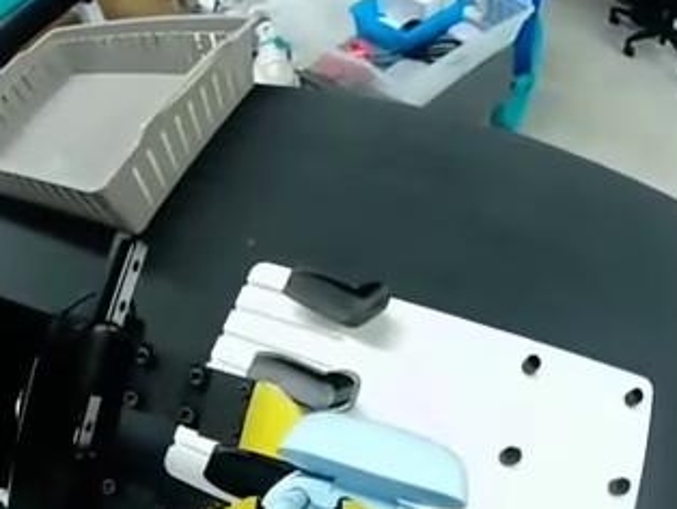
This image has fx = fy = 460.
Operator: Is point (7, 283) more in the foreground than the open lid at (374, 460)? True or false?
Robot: False.
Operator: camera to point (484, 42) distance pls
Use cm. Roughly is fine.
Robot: 63
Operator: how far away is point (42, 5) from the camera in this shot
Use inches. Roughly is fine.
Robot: 36
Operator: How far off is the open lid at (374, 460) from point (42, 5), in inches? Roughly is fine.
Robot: 54
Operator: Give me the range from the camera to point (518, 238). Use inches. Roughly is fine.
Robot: 13
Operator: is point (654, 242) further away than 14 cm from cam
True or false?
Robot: True.
